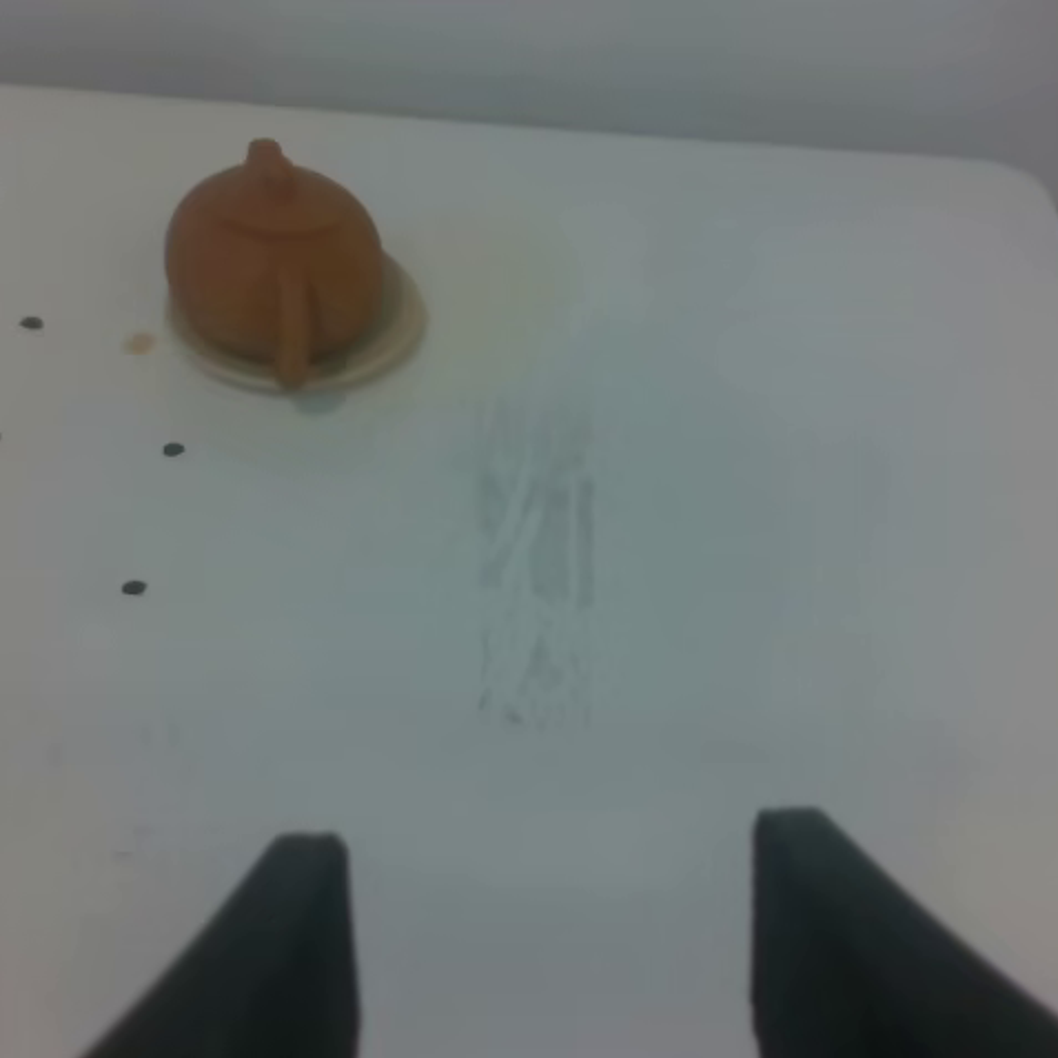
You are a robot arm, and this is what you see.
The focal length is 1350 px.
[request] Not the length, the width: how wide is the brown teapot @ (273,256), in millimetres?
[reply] 90 millimetres.
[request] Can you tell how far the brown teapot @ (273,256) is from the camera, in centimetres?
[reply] 52.8 centimetres.
